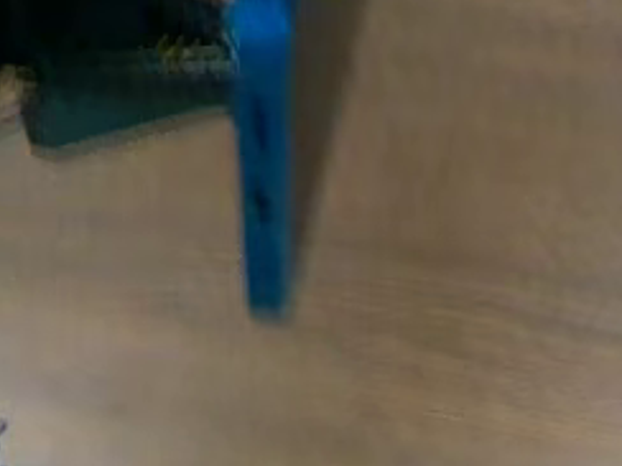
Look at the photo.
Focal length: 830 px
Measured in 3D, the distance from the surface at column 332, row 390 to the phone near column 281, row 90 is 0.280 m.
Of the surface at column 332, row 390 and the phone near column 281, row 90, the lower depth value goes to the phone near column 281, row 90.
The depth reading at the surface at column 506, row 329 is 0.372 m.
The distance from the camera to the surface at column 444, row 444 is 0.373 m.
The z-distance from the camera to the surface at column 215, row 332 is 0.393 m.
